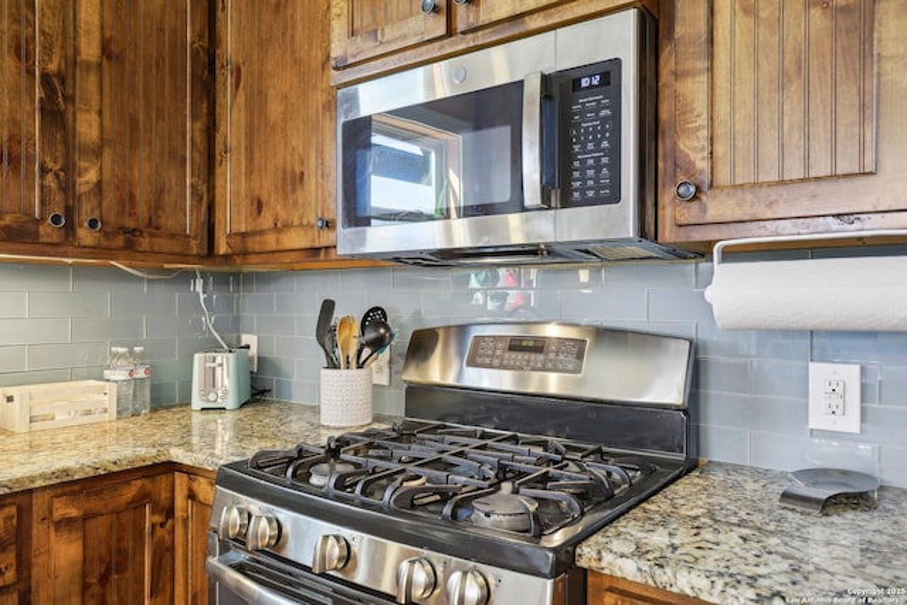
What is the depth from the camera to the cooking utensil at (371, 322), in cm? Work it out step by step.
Edges: (380, 306), (358, 367)
Physical span across the view ≈ 18.9 cm
Apparent span = √((380 - 358)² + (367 - 306)²) = 65 px
Focal length ≈ 650 px
Depth = focal length × physical span / apparent span = 650 × 18.9 / 65 = 189.0 cm
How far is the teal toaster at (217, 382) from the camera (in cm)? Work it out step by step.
Edges: (234, 348), (234, 409)
Physical span across the view ≈ 19.4 cm
Apparent span = 409 - 348 = 61 px
Depth = focal length × physical span / apparent span = 650 × 19.4 / 61 = 206.7 cm
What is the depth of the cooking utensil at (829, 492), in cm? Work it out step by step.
Edges: (782, 491), (877, 496)
Physical span across the view ≈ 17.0 cm
Apparent span = √((877 - 782)² + (496 - 491)²) = 95 px
Depth = focal length × physical span / apparent span = 650 × 17.0 / 95 = 116.3 cm
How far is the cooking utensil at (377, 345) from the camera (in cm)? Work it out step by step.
Edges: (370, 321), (370, 364)
Physical span across the view ≈ 12.0 cm
Apparent span = 364 - 321 = 43 px
Depth = focal length × physical span / apparent span = 650 × 12.0 / 43 = 181.4 cm
